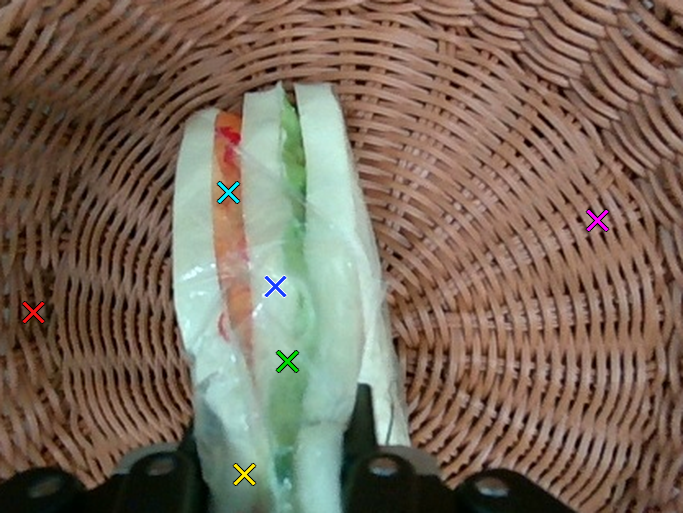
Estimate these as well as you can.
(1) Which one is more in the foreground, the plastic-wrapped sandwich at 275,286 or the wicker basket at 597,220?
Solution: The plastic-wrapped sandwich.
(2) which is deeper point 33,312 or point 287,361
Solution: Point 33,312.
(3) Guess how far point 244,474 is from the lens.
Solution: About 12.6 cm.
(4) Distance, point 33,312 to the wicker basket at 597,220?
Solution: About 20.1 cm.
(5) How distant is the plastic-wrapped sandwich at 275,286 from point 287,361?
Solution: About 1.7 cm.
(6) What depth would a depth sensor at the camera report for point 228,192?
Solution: About 16.0 cm.
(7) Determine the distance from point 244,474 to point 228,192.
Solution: About 6.8 cm.
